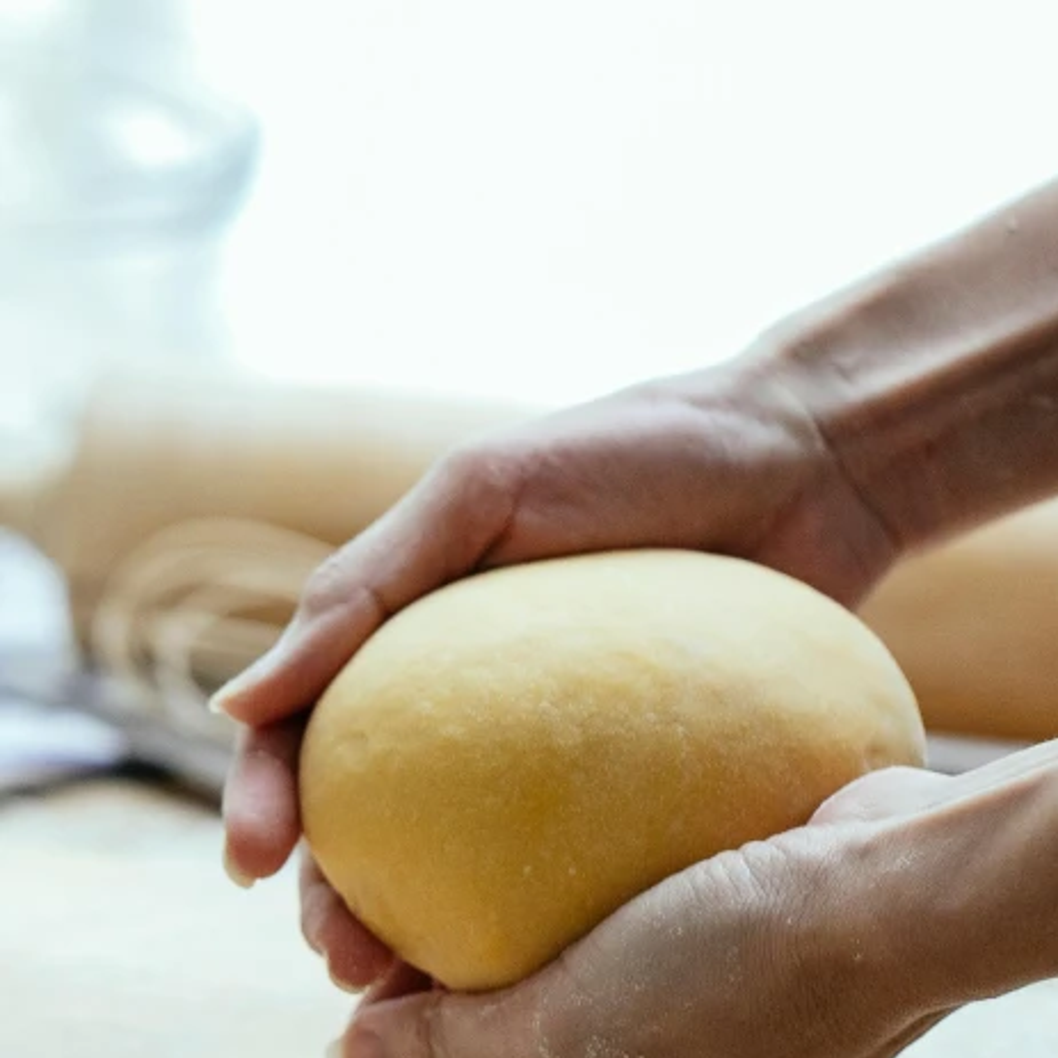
End to end, the yellow dough at (x=581, y=748) spans about 14 centimetres.
In camera coordinates, the yellow dough at (x=581, y=748) has a depth of 63 centimetres.
